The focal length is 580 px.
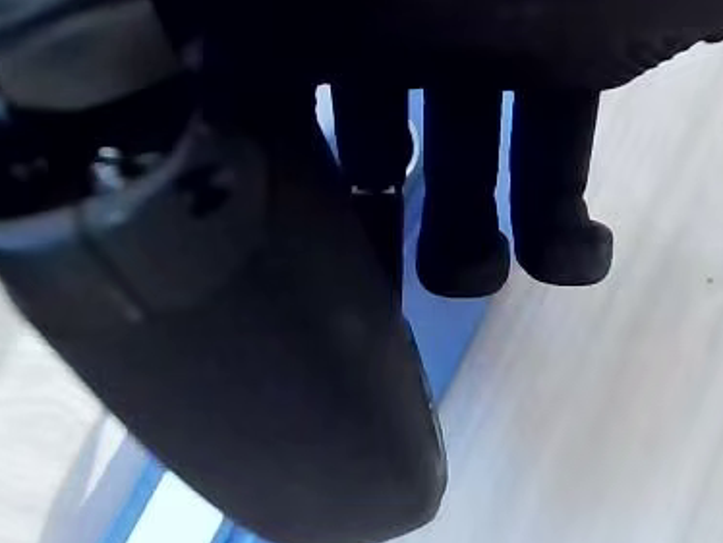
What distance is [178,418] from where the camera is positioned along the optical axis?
0.223ft

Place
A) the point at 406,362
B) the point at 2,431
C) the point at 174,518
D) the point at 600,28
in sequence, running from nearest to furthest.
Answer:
the point at 600,28 < the point at 406,362 < the point at 174,518 < the point at 2,431

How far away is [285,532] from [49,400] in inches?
14.92

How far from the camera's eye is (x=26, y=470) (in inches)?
16.23

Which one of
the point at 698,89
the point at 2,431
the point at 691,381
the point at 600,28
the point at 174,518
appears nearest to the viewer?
the point at 600,28

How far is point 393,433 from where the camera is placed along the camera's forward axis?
0.261 ft

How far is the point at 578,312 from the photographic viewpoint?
143 millimetres

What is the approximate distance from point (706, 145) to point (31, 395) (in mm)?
415

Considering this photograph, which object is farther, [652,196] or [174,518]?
[174,518]

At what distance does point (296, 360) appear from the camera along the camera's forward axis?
6.6 cm

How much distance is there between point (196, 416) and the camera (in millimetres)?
68

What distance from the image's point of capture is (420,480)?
87 mm

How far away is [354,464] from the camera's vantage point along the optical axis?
78 mm

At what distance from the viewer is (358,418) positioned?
0.244 ft

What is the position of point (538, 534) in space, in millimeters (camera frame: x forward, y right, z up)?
(130, 39, -57)

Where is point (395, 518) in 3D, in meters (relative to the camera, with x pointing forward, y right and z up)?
(0.087, 0.005, -0.035)

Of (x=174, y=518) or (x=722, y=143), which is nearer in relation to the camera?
(x=722, y=143)

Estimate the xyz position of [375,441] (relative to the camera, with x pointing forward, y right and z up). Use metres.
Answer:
(0.078, 0.002, -0.022)

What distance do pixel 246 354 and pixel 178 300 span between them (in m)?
0.010

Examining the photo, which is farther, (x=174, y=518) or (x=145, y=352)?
(x=174, y=518)

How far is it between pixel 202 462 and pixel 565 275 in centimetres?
7.3

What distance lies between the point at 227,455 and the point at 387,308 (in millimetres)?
25

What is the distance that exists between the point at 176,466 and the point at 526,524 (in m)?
0.090
